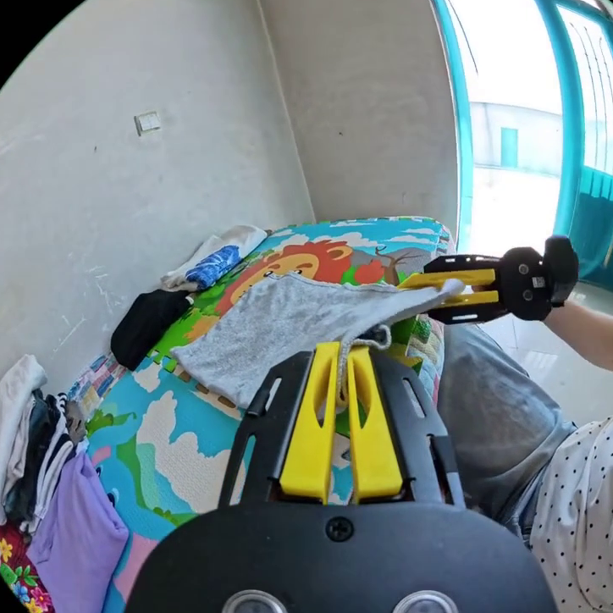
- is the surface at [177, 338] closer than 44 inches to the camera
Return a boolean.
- True
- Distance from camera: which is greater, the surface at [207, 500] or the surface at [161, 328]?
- The surface at [161, 328].
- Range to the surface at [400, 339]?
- 14.1 inches.
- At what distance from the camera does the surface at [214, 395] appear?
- 15.7 inches.
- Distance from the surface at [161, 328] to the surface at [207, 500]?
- 21.0 inches.
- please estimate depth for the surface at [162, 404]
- 16.8 inches.
